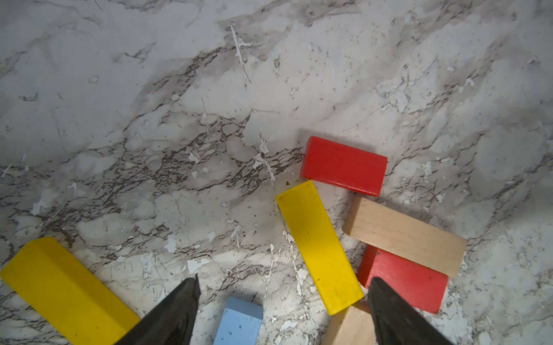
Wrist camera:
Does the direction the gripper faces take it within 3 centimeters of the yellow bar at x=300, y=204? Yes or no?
yes

